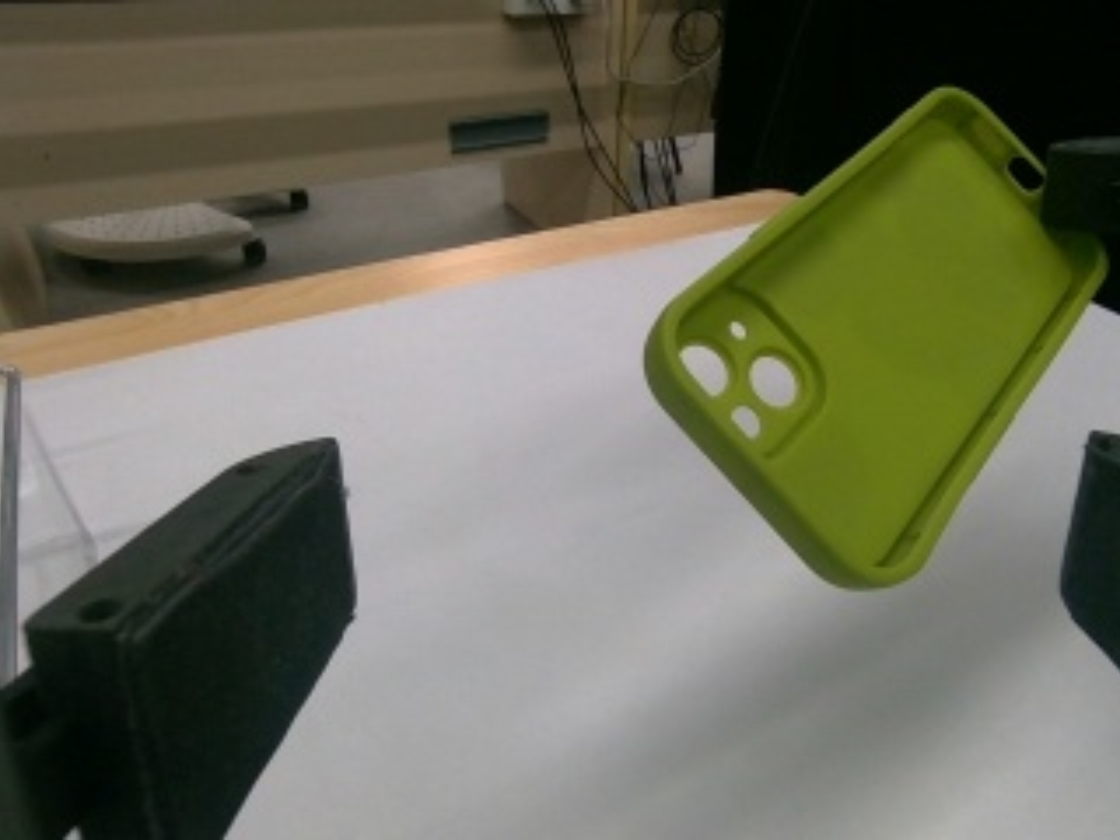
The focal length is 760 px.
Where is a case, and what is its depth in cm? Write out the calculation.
Position in the image: (866, 330)
Endpoints: (783, 212), (997, 444)
Size in pixels = √((997 - 783)² + (444 - 212)²) = 316 px
True size ≈ 7.5 cm
Depth = focal length × true size / size in pixels = 760 × 7.5 / 316 = 18.0 cm
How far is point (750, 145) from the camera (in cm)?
145.9
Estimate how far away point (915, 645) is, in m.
0.27
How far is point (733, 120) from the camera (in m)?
1.44
